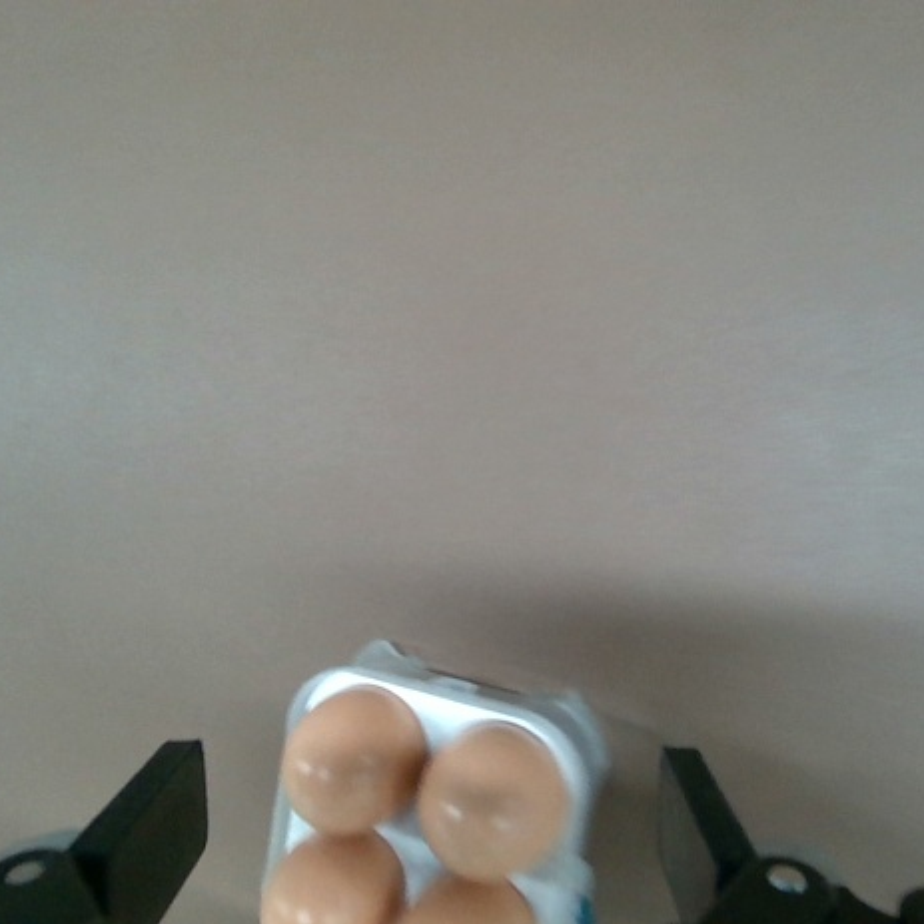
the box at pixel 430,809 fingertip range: 3.9 cm
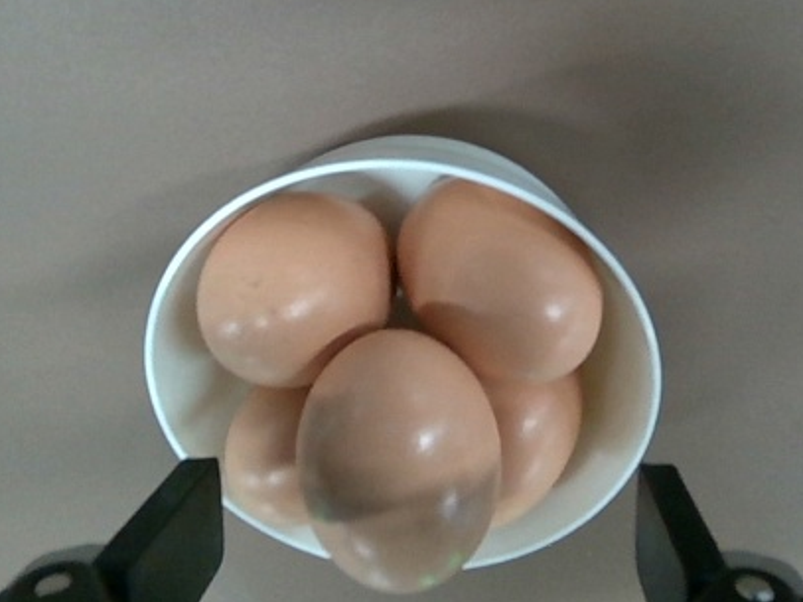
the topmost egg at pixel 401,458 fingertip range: 1.7 cm
